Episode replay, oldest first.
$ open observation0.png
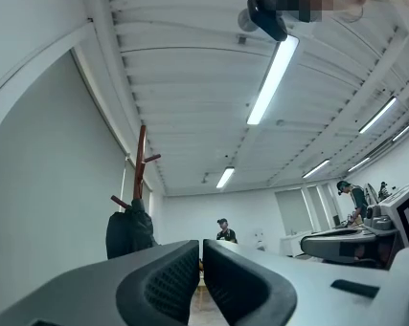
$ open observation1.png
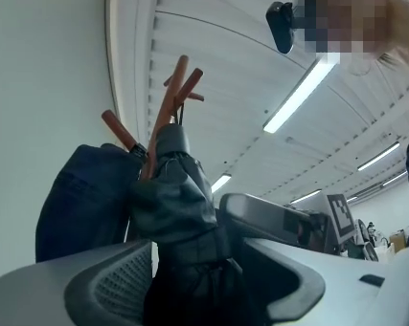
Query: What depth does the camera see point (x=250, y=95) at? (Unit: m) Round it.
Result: 1.8
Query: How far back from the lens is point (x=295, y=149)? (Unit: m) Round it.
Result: 2.7
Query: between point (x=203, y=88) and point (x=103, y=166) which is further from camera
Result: point (x=203, y=88)
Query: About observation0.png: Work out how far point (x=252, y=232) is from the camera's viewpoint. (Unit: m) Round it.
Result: 4.7
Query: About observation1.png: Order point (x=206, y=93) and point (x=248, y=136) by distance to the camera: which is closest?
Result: point (x=206, y=93)
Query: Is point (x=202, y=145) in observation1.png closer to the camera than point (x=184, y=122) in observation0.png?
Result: no
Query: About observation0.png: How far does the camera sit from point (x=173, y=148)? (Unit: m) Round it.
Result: 2.9
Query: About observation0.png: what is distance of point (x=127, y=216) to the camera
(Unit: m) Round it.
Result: 0.4
